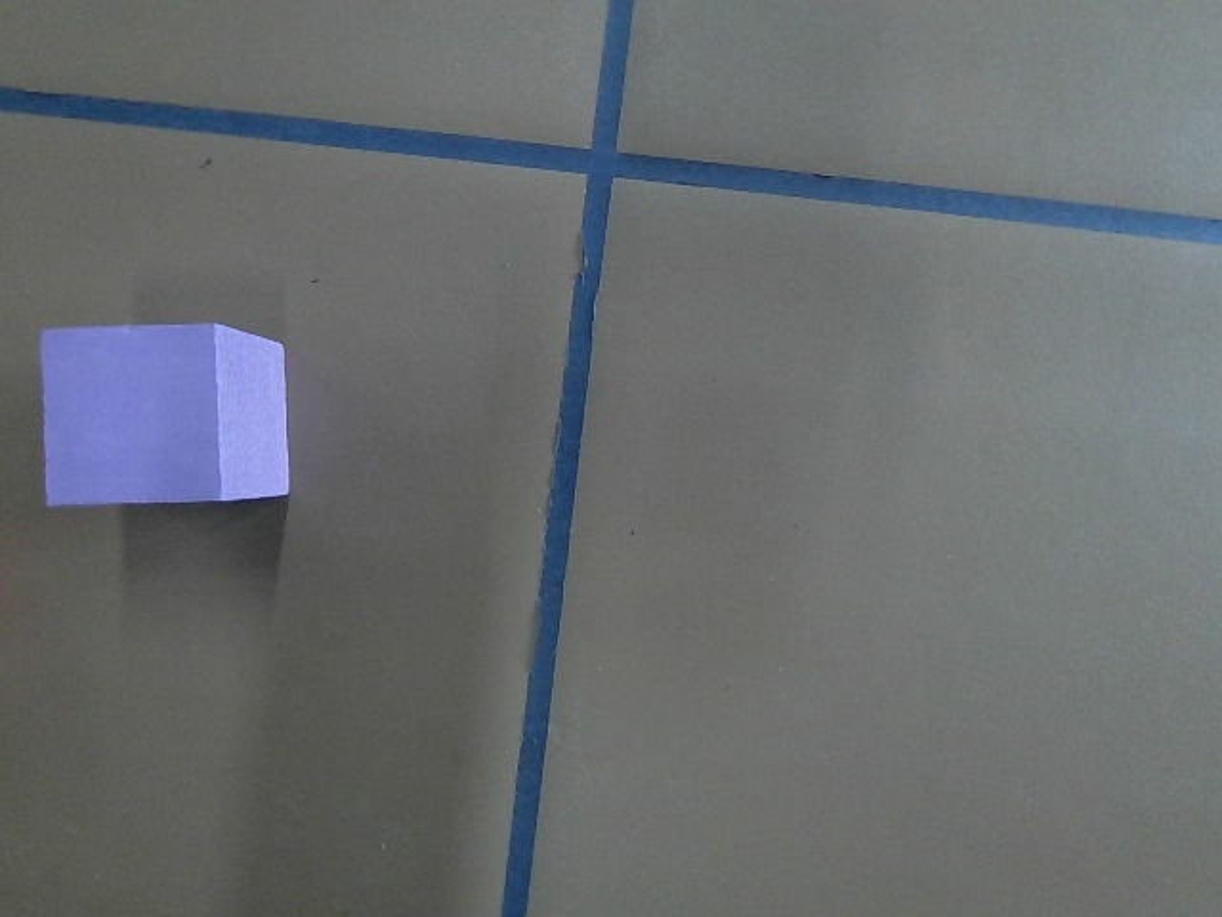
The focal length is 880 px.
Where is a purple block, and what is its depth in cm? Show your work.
Position in the image: (161, 411)
Edge pixels: (161, 326), (167, 503)
Span in pixels = sqrt((167 - 161)^2 + (503 - 326)^2) = 177 px
True span: about 5.9 cm
Depth = focal length * true span / span in pixels = 880 * 5.9 / 177 = 29.3 cm
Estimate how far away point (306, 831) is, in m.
0.353
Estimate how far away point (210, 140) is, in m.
0.353
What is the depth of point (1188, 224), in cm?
35.3
